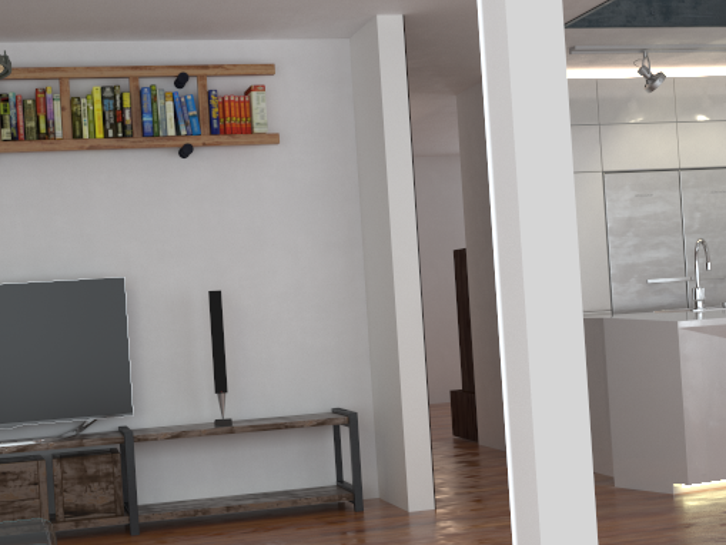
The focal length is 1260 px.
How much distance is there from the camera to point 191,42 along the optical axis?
6.69 meters

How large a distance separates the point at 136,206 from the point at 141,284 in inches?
16.1

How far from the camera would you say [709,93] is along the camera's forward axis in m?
8.59

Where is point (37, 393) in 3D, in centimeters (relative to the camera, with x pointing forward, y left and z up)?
(622, 161, -60)

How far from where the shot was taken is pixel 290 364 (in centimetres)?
676

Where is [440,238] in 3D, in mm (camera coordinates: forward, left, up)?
(12910, -782, 339)

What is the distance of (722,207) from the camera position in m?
8.60

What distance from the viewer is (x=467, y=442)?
30.1 feet

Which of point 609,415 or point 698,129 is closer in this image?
point 609,415

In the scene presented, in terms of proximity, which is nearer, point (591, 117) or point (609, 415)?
point (609, 415)

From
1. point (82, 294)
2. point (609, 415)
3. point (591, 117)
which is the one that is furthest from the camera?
point (591, 117)

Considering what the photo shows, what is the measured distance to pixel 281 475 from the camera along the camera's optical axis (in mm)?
6723

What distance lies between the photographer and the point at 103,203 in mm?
6533

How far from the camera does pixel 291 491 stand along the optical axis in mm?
6663

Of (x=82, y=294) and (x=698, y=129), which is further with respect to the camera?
(x=698, y=129)

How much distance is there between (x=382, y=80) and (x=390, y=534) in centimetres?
225

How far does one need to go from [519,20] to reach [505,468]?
615cm

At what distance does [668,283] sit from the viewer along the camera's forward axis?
27.8 feet

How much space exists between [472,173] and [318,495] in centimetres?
320

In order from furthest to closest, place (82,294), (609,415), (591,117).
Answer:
1. (591,117)
2. (609,415)
3. (82,294)

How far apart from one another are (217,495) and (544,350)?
5.07 m

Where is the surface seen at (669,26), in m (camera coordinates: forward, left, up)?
(7.16, -1.72, 1.38)

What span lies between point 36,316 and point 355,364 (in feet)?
5.65
